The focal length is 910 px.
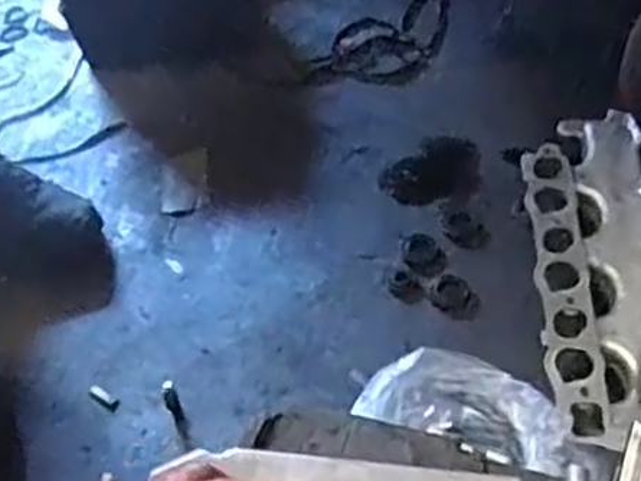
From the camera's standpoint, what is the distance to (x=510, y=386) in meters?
0.811

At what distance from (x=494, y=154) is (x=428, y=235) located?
0.460 feet

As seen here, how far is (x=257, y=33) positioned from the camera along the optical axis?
131.7 cm

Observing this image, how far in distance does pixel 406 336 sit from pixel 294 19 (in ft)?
1.956

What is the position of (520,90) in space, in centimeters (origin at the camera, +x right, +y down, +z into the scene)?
(25.5, -19.1, 115.1)

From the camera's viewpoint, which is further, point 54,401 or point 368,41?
point 368,41

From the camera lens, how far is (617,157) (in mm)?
995

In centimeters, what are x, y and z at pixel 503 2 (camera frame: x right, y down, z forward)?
(26.4, -34.3, 130.8)

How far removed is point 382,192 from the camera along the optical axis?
1075 millimetres

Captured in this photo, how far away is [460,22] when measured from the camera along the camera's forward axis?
1.296 meters

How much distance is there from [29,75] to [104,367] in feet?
1.801

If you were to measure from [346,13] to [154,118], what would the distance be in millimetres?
332

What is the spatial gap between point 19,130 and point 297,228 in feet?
1.453

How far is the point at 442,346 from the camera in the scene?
91.6 centimetres

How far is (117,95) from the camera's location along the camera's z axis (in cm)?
125.8

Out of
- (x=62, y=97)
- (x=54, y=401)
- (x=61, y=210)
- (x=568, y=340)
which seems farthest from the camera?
(x=62, y=97)

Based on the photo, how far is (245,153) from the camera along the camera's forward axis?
1.153 metres

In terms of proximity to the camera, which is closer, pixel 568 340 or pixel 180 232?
pixel 568 340

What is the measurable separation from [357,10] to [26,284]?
2.069 feet

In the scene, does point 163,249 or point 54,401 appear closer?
point 54,401

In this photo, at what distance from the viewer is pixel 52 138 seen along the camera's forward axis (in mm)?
1230

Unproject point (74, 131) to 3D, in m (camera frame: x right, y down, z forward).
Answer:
(-0.330, -0.146, 1.236)

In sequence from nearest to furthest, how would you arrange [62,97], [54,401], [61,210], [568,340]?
[568,340] → [54,401] → [61,210] → [62,97]
